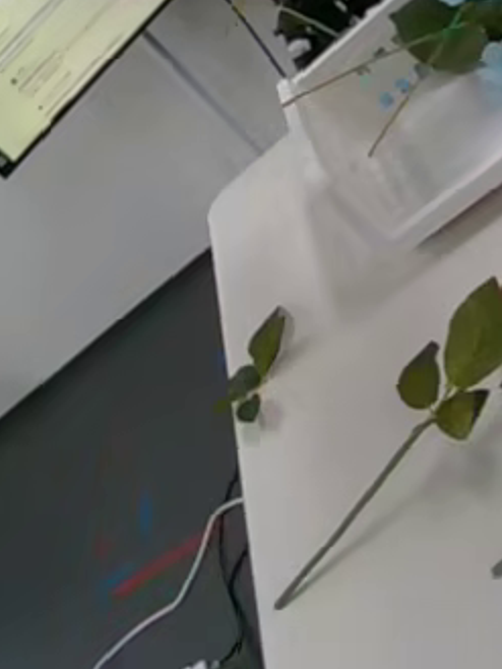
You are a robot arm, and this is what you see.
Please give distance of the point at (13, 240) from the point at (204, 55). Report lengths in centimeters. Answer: 90.9 cm
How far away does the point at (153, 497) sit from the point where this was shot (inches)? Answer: 86.1 in
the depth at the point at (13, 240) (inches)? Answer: 108.3 in
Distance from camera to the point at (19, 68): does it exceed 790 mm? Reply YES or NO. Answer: YES
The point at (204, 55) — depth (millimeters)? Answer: 2468 mm
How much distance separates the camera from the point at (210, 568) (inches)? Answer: 72.9 in
